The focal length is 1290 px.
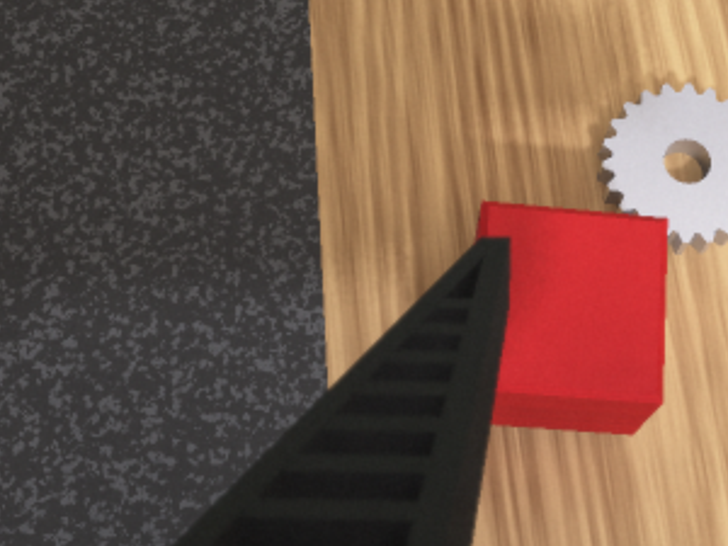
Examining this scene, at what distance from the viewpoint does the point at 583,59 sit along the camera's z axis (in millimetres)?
262

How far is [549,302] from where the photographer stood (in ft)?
0.701

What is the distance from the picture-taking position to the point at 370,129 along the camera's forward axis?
0.258 m

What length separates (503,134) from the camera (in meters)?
0.257

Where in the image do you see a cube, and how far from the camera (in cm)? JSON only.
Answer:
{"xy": [581, 316], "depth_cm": 21.3}

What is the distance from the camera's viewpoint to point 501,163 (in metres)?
0.256

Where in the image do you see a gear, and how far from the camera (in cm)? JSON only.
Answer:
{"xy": [700, 139], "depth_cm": 24.8}

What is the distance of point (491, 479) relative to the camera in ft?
0.781
